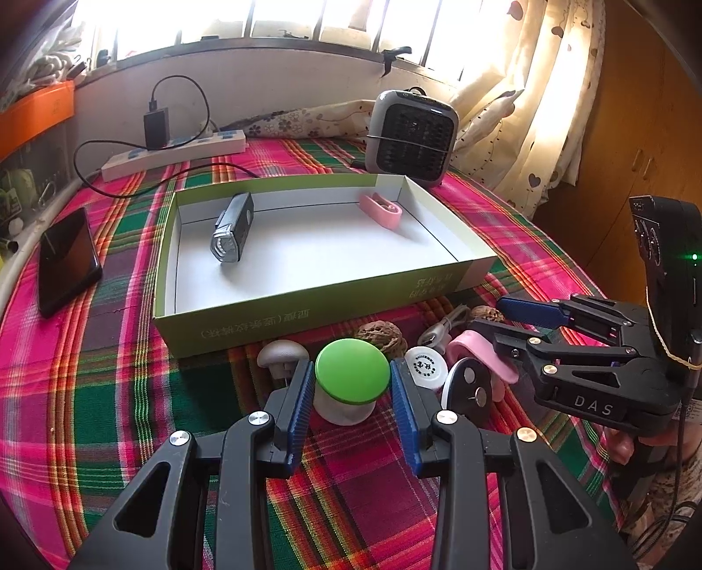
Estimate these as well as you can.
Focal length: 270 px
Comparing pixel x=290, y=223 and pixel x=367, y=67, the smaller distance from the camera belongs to pixel x=290, y=223.
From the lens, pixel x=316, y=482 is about 4 inches away.
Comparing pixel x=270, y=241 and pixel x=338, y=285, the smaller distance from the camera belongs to pixel x=338, y=285.
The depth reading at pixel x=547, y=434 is 5 inches.
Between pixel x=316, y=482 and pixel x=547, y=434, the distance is 6 inches.
